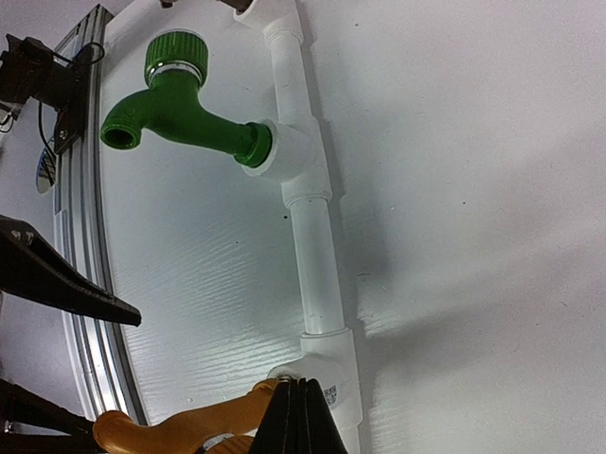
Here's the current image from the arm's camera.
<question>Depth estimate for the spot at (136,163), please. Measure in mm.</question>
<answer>321mm</answer>
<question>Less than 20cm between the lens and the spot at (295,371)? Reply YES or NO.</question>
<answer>YES</answer>
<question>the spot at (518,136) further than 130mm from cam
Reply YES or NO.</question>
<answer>YES</answer>
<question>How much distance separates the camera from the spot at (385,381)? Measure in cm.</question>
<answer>19.8cm</answer>
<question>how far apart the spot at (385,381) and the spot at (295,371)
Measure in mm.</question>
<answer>73mm</answer>
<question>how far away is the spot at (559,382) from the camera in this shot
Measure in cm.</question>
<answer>15.2cm</answer>
